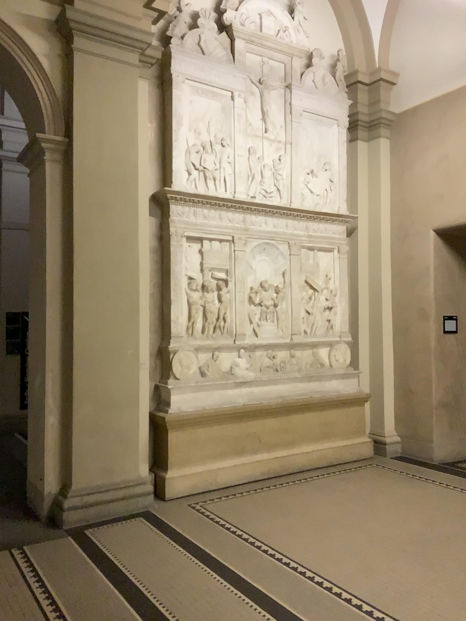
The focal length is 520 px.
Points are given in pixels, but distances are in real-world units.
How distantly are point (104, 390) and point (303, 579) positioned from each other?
2190mm

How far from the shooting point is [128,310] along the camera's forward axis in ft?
15.1

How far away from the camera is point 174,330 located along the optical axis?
496cm

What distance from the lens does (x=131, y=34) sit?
457 centimetres

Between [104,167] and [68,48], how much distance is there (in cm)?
102

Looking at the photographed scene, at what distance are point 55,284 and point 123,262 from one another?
603 millimetres

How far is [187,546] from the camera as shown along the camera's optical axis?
3.69m

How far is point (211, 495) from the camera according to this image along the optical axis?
4766 millimetres

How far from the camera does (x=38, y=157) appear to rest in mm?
4438

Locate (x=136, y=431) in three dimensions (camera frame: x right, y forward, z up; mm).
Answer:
(-851, 4598, -1135)

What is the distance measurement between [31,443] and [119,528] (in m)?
1.04

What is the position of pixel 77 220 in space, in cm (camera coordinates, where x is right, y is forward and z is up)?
(-131, 440, 70)

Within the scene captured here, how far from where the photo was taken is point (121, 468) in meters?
4.50

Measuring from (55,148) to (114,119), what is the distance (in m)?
0.58

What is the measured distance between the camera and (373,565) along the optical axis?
3.41 metres

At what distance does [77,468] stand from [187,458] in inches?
41.4

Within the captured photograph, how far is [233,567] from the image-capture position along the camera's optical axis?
338cm

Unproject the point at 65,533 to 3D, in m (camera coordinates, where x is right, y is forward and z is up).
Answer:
(-1.27, 3.96, -1.76)

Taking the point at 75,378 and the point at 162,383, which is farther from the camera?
the point at 162,383
